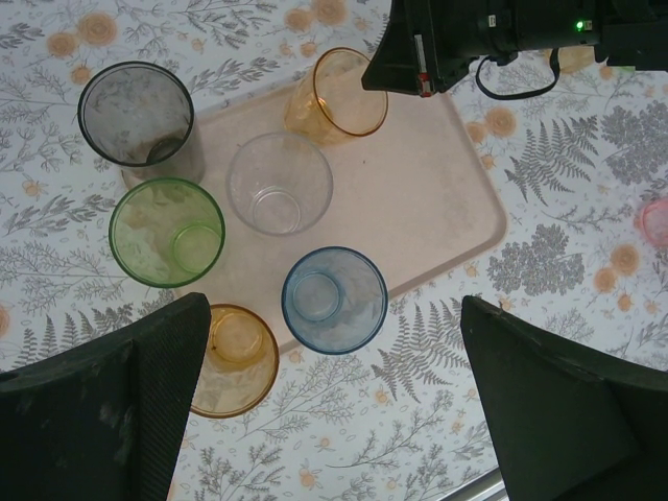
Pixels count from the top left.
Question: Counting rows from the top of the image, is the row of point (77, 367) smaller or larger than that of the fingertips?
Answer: The row number is larger for point (77, 367).

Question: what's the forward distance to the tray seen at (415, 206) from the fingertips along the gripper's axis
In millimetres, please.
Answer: Roughly 270 millimetres.

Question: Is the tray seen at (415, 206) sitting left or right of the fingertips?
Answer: Looks like right.

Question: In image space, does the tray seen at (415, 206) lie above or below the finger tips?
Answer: In the shot, the tray seen at (415, 206) is above the finger tips.

